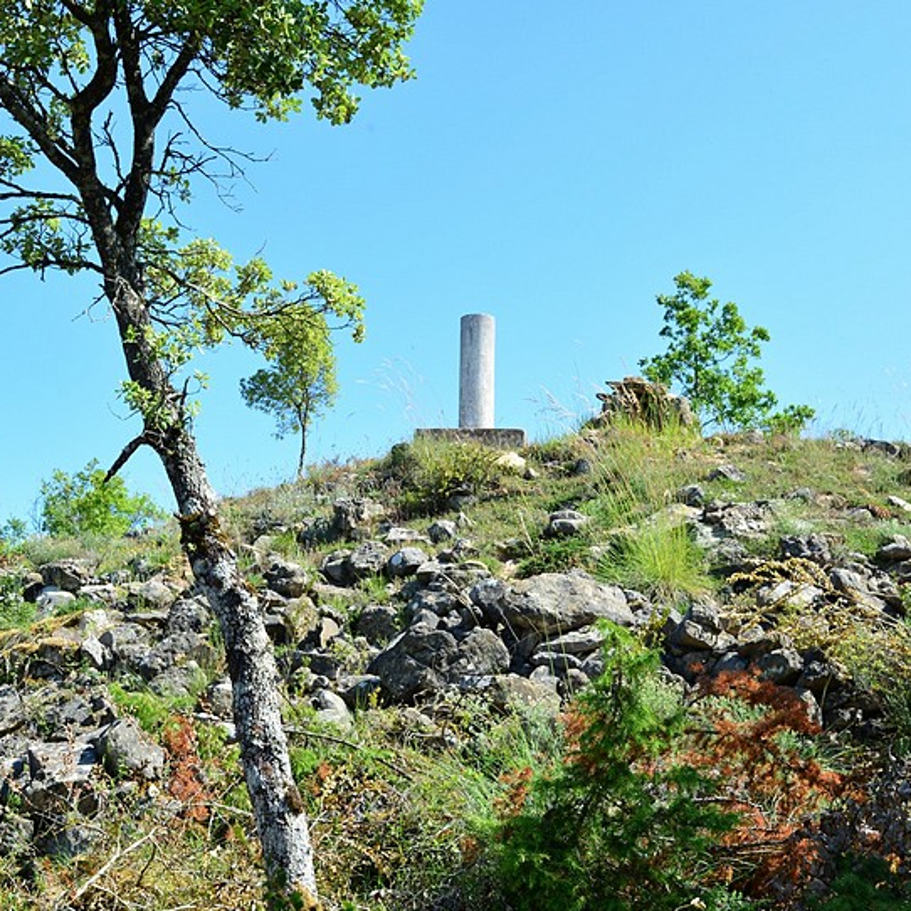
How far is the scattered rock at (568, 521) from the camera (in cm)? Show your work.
Edge pixels: (546, 523), (587, 523)
Physical size ≈ 31.2 cm
Size in the image = 587 − 546 = 41 px
Focal length ≈ 1060 px
Depth = focal length × physical size / size in the image = 1060 × 31.2 / 41 = 806.6 cm
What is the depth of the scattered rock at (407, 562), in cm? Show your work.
Edge pixels: (387, 561), (428, 561)
Physical size ≈ 29.1 cm
Size in the image = 428 − 387 = 41 px
Depth = focal length × physical size / size in the image = 1060 × 29.1 / 41 = 752.3 cm
